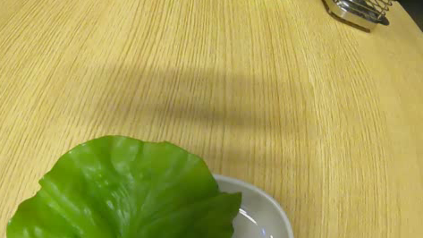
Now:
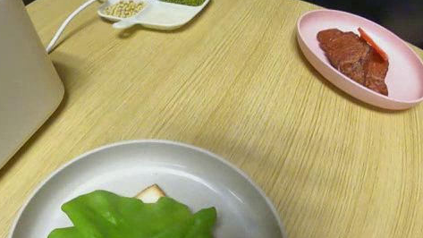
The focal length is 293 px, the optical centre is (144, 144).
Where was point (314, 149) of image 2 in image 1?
[28, 29]
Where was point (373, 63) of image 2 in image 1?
out of view
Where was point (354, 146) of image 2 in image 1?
[75, 15]
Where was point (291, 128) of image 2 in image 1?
[10, 20]
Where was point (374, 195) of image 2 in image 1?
[94, 48]
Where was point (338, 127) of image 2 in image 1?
[60, 6]
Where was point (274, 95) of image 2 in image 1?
[6, 2]
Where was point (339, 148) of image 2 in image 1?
[56, 21]
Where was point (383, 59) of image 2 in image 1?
out of view
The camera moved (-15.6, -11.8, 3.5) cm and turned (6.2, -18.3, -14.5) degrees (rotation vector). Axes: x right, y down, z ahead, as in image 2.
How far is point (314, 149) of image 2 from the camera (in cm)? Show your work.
Same point in image 1: (28, 29)
Lens distortion: too large to triangulate
Depth ≈ 24.5 cm
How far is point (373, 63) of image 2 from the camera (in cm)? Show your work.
Same point in image 1: out of view, so can't triangulate
Depth ≈ 27.2 cm
